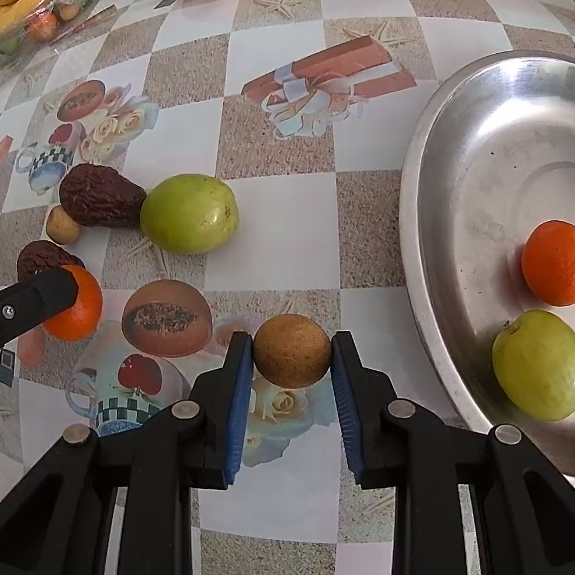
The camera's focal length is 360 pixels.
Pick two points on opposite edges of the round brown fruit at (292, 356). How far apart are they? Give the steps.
Physical size: about 2.6 cm
Edges: (287, 313), (297, 389)
Size in the image = sqrt((297 - 287)^2 + (389 - 313)^2) = 77 px
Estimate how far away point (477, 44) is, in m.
0.19
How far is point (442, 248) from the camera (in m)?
0.15
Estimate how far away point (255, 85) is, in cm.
20.8
